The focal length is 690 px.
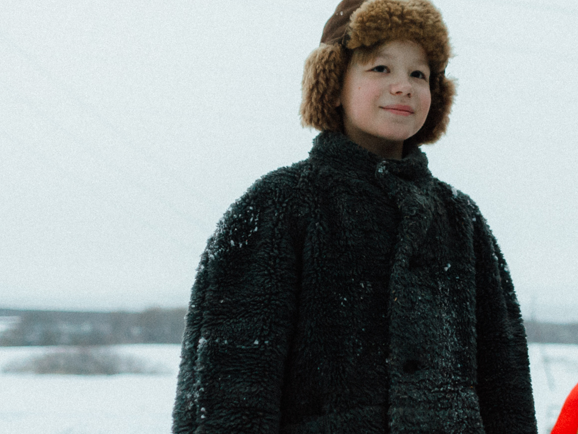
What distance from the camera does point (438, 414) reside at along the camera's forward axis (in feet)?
3.99

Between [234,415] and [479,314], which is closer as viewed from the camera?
[234,415]

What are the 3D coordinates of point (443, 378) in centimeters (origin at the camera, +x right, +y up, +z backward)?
(29, -30, -125)

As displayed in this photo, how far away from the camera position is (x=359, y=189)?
54.1 inches

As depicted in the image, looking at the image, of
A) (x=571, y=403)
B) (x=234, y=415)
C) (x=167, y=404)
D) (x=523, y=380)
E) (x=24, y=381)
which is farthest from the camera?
(x=24, y=381)

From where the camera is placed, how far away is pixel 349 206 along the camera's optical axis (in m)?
1.35

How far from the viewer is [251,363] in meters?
1.21

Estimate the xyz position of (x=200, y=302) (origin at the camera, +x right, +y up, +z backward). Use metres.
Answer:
(-0.16, -0.16, -1.30)

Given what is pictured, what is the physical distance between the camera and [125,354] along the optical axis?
30342 mm

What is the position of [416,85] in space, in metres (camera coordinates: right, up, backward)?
(0.28, 0.28, -1.47)

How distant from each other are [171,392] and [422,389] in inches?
532

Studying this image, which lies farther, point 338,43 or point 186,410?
point 338,43

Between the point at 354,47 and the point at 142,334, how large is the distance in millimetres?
44929

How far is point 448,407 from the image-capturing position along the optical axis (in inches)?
48.6

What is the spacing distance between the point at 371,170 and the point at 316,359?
0.41m

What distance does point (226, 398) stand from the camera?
1184 mm

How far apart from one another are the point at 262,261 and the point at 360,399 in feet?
1.01

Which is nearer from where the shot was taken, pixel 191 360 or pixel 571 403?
pixel 191 360

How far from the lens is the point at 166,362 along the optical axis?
89.6 ft

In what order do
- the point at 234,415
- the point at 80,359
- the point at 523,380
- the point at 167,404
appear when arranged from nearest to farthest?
the point at 234,415
the point at 523,380
the point at 167,404
the point at 80,359

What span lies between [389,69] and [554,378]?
22.9 m

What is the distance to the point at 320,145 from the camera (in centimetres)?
145

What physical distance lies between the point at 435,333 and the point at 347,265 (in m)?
0.21
